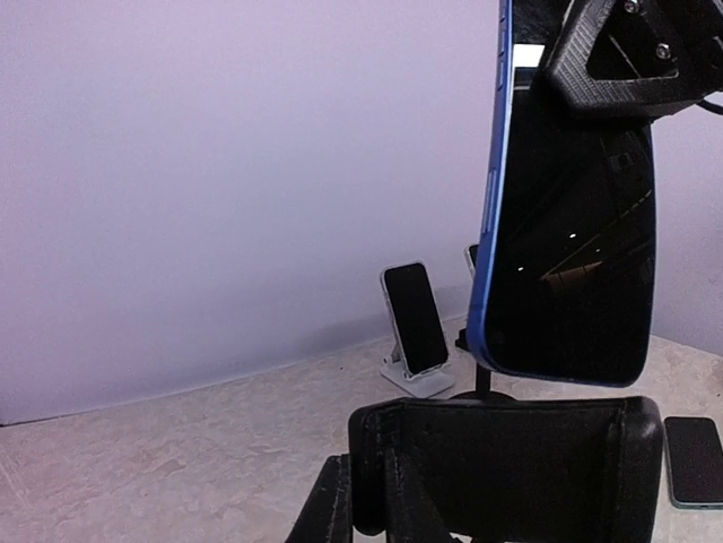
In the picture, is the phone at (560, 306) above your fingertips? yes
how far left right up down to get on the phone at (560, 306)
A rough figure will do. 53mm to the right; 35mm up
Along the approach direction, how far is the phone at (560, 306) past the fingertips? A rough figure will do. 22mm
